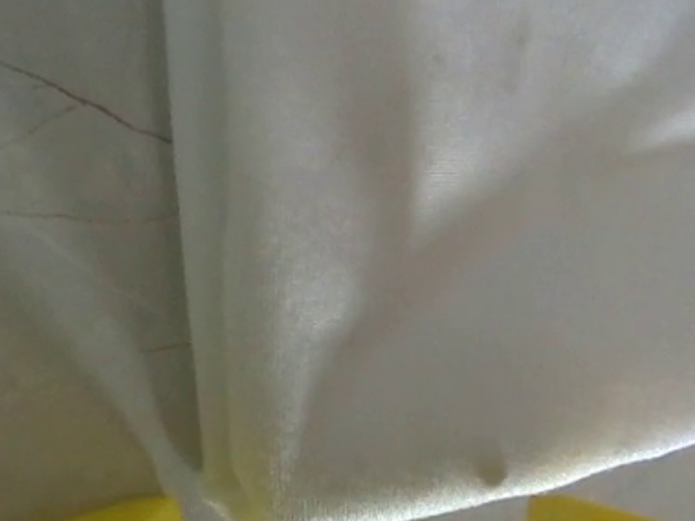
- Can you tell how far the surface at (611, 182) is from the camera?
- Somewhere near 4.1in.
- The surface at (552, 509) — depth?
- 3.3in.
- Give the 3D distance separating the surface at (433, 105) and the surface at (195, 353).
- About 1.6in.
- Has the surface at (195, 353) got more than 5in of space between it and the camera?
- no
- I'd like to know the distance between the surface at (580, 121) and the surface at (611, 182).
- About 0.4in, straight-line.
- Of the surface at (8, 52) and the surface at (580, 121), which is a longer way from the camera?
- The more distant is the surface at (580, 121).
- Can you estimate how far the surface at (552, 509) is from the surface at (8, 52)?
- Looks like 3.0in.
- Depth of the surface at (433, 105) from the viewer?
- Its depth is about 3.4in.
